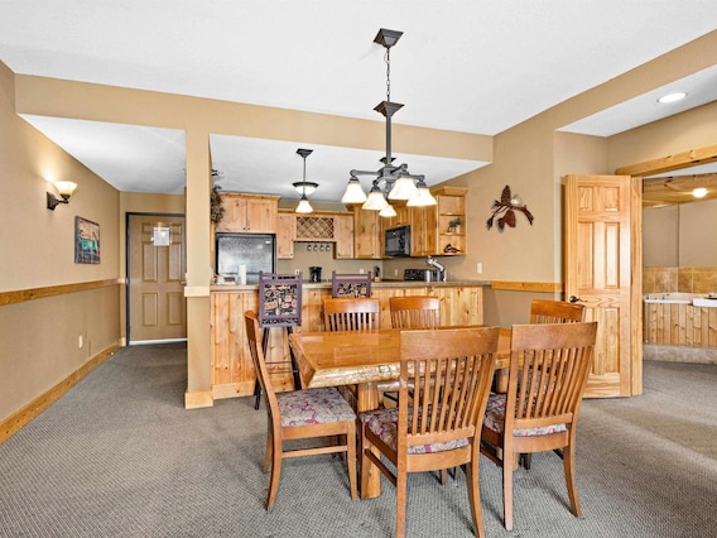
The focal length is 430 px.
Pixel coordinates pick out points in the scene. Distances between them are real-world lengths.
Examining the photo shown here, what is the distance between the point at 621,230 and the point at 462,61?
2.17 m

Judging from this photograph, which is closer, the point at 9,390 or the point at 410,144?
the point at 9,390

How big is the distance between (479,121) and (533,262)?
1477mm

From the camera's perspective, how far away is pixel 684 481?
7.58 ft

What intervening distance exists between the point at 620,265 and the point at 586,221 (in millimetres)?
505

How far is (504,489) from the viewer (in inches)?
75.2

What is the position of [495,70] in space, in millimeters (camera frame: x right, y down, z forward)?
(999, -1450, 3127)

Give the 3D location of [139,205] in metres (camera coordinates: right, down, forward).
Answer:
(-3.19, -0.93, 6.28)

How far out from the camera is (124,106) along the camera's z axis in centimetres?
337

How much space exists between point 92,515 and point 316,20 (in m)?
2.82

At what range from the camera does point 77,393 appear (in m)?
3.98

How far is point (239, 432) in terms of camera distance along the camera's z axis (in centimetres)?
301

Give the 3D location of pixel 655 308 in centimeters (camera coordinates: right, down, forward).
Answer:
(395, 53, 568)

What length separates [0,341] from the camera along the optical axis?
2909 millimetres

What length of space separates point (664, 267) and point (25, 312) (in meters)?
8.14

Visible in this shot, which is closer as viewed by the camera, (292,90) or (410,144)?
(292,90)

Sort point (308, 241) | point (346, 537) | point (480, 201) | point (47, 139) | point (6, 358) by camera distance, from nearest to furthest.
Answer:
1. point (346, 537)
2. point (6, 358)
3. point (47, 139)
4. point (480, 201)
5. point (308, 241)

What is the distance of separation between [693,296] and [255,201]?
6398 mm

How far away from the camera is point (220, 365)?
3.81 metres

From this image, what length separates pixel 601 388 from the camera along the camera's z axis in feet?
12.5

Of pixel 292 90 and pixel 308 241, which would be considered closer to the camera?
pixel 292 90

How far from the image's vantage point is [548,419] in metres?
1.93

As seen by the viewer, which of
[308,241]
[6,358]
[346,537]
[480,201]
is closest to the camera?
[346,537]
